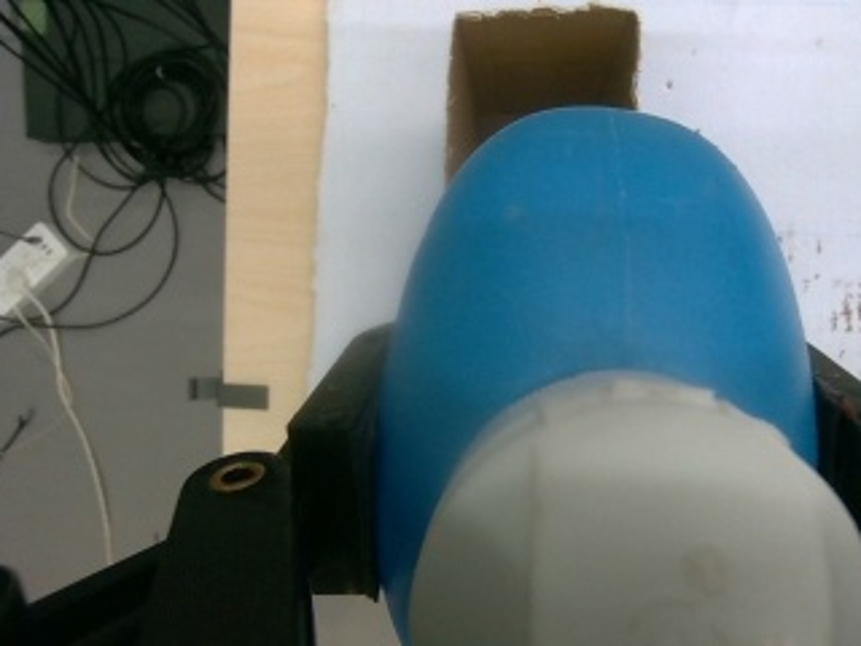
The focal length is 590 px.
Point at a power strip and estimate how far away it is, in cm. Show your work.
Pixel: (36, 259)
Endpoints: (3, 257), (37, 292)
Apparent size = √((37 − 3)² + (292 − 257)²) = 49 px
Physical size ≈ 10.0 cm
Distance = focal length × physical size / apparent size = 590 × 10.0 / 49 = 120.4 cm
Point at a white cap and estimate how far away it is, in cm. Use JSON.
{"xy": [639, 526], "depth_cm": 5.0}
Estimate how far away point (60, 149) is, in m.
1.174
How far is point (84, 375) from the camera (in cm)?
119.3
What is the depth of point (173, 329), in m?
1.181
